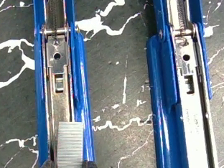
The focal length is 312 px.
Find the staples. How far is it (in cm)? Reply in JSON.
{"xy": [70, 156], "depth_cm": 14.9}
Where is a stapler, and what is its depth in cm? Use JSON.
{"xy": [67, 63], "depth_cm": 17.8}
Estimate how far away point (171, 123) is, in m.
0.187
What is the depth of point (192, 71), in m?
0.175
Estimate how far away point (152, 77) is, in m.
0.196
